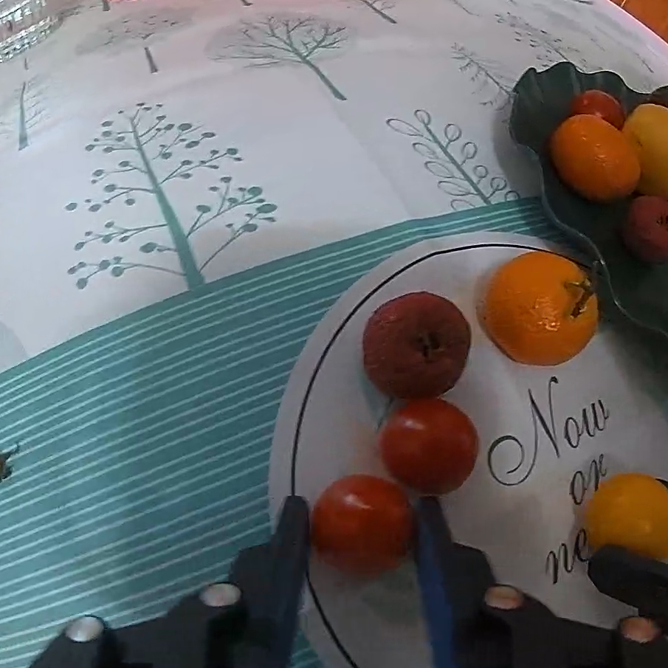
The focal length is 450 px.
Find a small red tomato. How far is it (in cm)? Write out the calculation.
Position in the image: (428, 441)
Edges: (386, 420), (472, 469)
Apparent span = sqrt((472 - 386)^2 + (469 - 420)^2) = 99 px
Physical span: about 2.8 cm
Distance = focal length * physical span / apparent span = 450 * 2.8 / 99 = 12.7 cm
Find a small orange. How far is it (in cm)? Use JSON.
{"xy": [539, 311], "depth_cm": 13.0}
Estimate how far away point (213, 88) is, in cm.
18.8
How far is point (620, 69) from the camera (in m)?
0.282
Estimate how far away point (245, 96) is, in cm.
18.8
